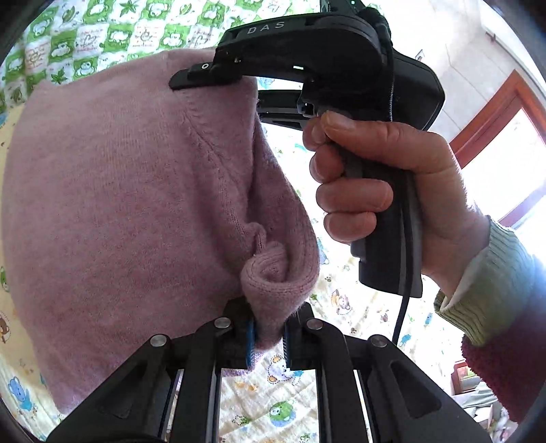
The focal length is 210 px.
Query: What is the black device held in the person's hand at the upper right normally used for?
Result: It is a hand-held gripper used for grasping and picking up objects.
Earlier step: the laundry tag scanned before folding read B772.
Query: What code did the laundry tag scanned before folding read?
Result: B772
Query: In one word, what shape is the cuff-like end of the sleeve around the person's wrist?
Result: Cylindrical
Query: How much farther from the viewer is point (320,107) than point (434,179)?
Result: 2.9 cm
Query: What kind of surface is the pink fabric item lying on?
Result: A light cloth with small cartoon prints
